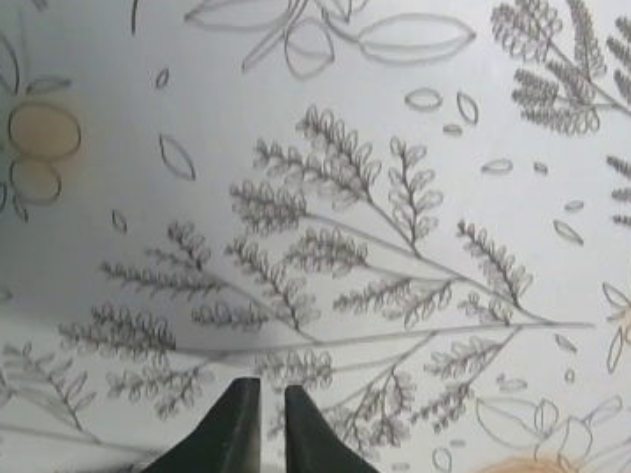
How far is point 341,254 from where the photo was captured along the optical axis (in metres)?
0.145

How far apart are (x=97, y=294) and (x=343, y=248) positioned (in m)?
0.052

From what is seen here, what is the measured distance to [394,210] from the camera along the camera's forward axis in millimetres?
142

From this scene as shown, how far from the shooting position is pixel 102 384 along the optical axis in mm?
153

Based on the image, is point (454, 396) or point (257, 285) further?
point (454, 396)

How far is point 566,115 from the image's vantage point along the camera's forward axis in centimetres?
13.7

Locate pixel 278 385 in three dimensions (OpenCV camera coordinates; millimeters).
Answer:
(-9, 35, 160)

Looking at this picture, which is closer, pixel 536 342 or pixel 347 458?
pixel 347 458

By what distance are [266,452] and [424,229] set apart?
0.056 m

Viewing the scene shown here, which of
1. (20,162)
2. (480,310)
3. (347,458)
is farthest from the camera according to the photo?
(480,310)

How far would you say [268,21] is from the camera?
12.2 cm

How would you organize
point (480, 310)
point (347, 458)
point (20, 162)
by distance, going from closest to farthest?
point (347, 458) < point (20, 162) < point (480, 310)

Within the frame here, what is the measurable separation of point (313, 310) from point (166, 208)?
3.9 centimetres

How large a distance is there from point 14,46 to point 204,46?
0.105 feet

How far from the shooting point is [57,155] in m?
0.127

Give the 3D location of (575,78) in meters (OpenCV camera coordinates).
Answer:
(0.048, -0.029, 0.134)

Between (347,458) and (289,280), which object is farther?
(289,280)

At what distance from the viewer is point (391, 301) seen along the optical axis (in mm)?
152

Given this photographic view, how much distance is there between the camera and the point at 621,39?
0.432 feet

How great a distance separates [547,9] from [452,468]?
115mm

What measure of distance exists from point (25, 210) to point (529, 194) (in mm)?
100

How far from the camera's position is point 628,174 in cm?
14.5

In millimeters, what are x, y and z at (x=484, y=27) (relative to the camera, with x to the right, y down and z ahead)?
(29, -36, 127)
